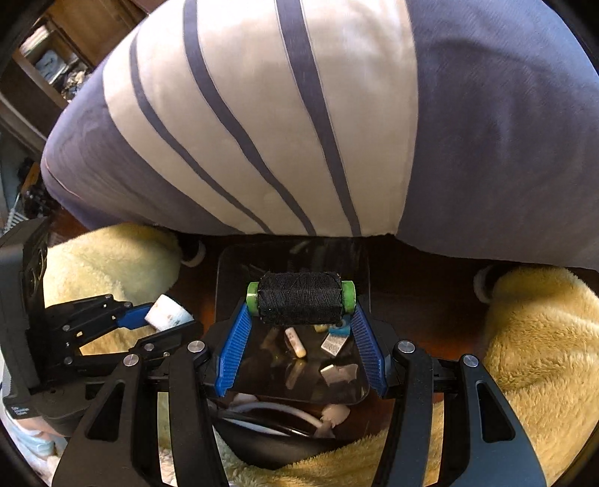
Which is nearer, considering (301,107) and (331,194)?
(301,107)

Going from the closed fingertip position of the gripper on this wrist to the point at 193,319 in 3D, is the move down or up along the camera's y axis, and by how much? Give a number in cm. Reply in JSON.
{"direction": "down", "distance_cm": 2.0}

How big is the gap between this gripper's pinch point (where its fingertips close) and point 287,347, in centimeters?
36.8

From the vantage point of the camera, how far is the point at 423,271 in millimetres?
432

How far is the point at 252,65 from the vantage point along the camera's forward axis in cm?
8.0

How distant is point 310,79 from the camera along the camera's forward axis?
80 mm

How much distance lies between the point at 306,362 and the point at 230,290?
0.777 feet

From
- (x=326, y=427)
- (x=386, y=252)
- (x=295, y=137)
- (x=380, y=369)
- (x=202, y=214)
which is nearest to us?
(x=380, y=369)

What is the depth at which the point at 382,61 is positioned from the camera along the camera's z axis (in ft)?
0.21

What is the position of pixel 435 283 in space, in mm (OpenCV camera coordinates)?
(288, 78, 419)

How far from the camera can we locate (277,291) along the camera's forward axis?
0.359 ft

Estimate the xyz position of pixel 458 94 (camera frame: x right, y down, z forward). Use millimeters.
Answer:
(66, -63, 63)

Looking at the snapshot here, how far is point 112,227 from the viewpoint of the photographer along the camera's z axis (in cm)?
34.9

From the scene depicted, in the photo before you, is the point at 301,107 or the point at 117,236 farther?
the point at 117,236

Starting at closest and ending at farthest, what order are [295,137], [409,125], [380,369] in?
[380,369]
[409,125]
[295,137]

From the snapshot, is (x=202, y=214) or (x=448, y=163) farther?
(x=202, y=214)

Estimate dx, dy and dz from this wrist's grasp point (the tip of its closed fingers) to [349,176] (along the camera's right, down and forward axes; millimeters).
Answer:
(30, -80, 8)

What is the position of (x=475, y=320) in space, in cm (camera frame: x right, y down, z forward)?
(38.2, 16.0, 37.2)

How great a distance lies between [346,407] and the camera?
36.7 centimetres

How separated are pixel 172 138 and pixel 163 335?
13.4 cm

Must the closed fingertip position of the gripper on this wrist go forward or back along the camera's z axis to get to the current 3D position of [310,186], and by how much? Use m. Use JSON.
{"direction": "forward", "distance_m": 0.033}

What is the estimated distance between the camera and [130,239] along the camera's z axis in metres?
0.37

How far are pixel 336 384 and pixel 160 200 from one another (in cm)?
43.3

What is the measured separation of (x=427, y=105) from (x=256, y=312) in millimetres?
126

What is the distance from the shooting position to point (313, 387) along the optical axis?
1.322 ft

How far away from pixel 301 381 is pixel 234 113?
1.533ft
